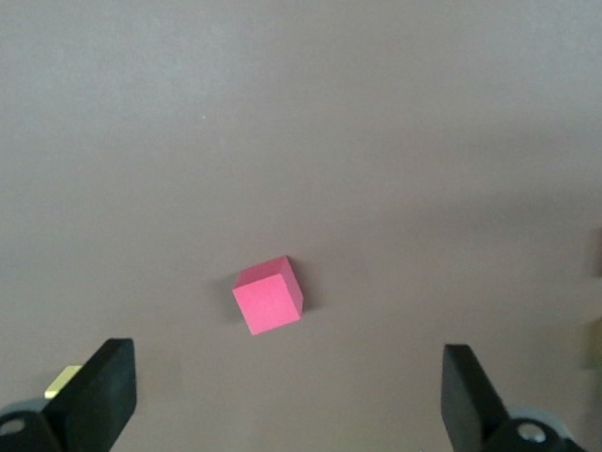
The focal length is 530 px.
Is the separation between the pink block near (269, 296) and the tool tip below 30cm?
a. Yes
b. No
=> b
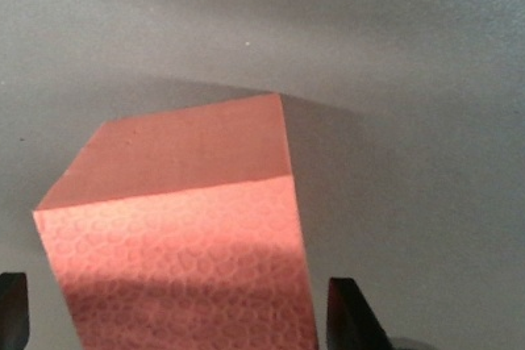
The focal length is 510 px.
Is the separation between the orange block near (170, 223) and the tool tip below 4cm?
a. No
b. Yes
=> a
